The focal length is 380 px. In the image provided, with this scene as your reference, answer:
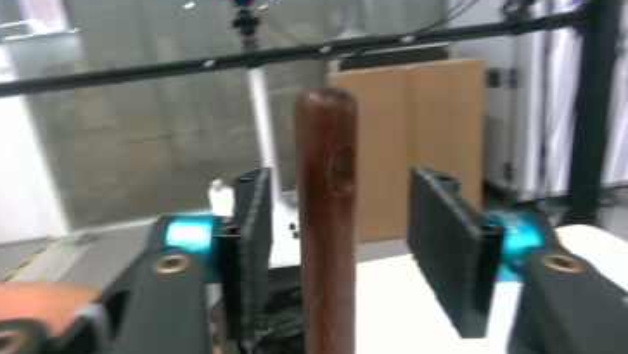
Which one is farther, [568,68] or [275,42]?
[275,42]

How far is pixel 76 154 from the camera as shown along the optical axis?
8.102 ft

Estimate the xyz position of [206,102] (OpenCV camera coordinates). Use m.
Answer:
(-0.724, -0.500, 2.517)

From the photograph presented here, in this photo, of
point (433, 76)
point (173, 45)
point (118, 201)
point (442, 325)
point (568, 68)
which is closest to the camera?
point (442, 325)

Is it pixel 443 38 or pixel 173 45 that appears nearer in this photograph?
pixel 443 38

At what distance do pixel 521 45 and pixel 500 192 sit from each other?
0.830m

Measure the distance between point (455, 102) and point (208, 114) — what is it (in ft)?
5.119

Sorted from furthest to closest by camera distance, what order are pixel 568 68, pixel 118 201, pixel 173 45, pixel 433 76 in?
pixel 118 201, pixel 173 45, pixel 433 76, pixel 568 68

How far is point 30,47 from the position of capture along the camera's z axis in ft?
7.483

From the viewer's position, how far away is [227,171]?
265.9 cm

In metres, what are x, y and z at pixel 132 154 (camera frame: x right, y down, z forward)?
(-1.241, -0.153, 2.525)

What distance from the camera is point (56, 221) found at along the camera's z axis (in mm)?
2552

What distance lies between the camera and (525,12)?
115.9 centimetres

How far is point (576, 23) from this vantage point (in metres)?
1.166

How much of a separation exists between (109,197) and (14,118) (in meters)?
0.756

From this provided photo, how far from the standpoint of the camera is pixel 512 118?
206.8 centimetres

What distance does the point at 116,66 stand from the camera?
2.376m

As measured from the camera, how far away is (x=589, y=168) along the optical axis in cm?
128.2

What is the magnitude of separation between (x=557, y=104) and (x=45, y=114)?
9.307ft

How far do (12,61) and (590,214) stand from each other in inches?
122.73

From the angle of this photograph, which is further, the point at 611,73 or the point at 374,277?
the point at 611,73

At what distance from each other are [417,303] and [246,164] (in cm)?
226.9

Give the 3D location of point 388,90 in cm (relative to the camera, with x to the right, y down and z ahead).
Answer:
(36.2, -42.3, 186.2)
